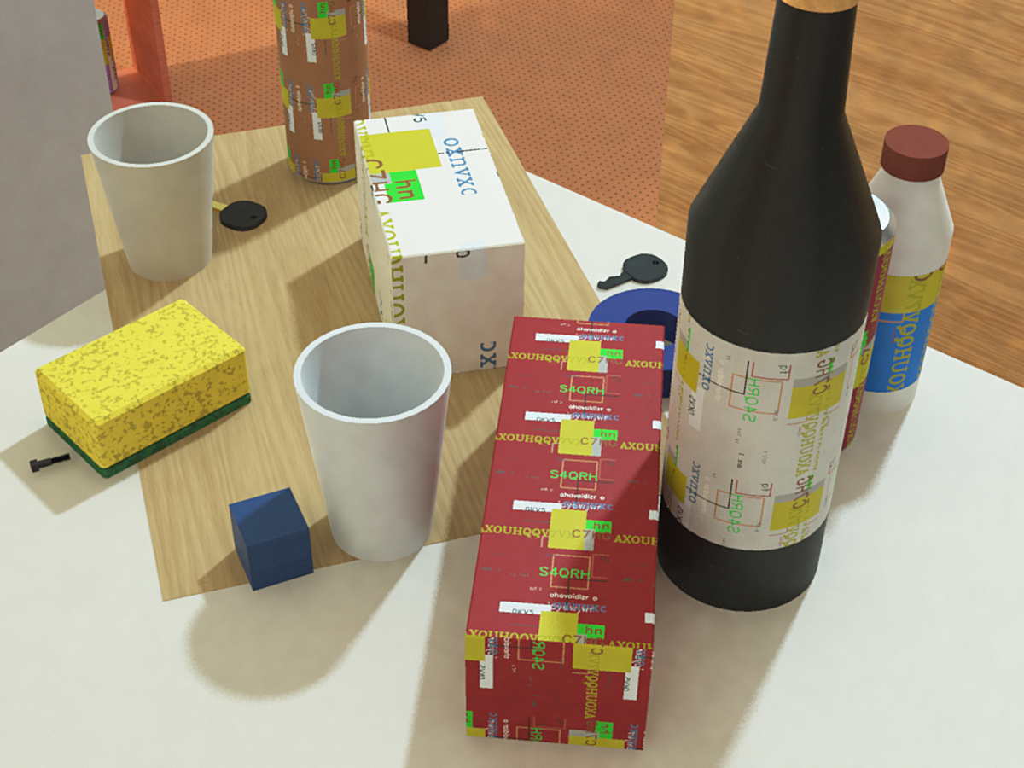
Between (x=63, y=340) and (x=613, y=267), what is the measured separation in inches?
12.24

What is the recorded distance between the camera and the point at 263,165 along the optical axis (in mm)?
993

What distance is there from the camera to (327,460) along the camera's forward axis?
69.2 centimetres

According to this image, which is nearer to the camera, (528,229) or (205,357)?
(205,357)

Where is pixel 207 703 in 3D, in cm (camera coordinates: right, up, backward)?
(-12.9, -13.6, -67.1)

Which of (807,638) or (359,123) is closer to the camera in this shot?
(807,638)

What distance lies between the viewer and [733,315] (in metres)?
0.612

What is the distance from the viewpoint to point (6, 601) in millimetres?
714

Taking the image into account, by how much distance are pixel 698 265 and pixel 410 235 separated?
0.221 metres

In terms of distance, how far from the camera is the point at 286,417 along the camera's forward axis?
2.658 feet

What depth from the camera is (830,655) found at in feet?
2.277

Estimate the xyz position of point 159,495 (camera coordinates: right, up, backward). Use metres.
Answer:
(-0.171, -0.054, -0.766)

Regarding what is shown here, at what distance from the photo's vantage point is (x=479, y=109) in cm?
104.7

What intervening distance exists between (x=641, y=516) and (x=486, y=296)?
0.611 feet

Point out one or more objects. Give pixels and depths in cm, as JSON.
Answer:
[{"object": "key", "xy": [637, 271], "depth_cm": 90.6}]

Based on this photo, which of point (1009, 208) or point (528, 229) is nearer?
point (528, 229)

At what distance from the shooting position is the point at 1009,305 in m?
1.243

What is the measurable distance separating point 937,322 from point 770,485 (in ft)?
2.248
